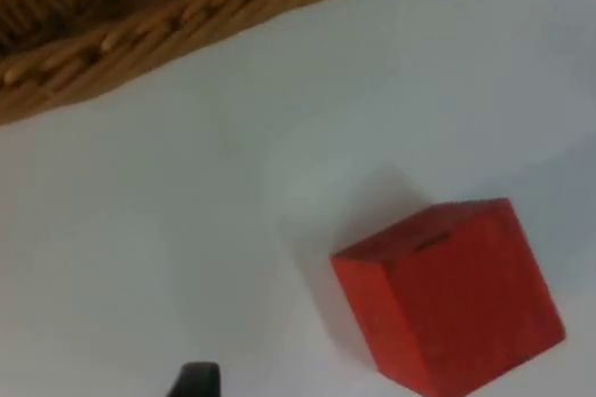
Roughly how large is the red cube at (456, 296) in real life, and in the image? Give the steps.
Actual span ≈ 6.4 cm
Endpoints: (366, 337), (535, 262)
Span in the image = √((535 - 366)² + (337 - 262)²) = 185 px
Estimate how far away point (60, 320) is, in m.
0.243
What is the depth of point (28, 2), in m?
0.232
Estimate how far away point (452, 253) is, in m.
0.217
